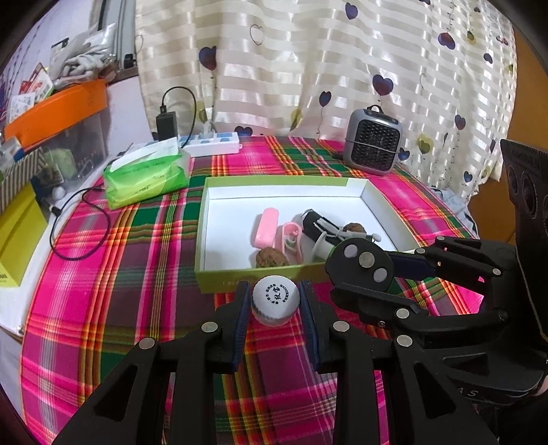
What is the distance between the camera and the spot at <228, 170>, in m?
Approx. 0.348m
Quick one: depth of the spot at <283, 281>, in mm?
Approx. 117mm
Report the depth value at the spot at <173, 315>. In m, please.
Approx. 0.160m
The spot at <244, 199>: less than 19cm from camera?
Nope
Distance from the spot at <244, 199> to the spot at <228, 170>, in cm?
Approx. 9.7cm
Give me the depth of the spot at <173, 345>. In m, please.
Approx. 0.068m
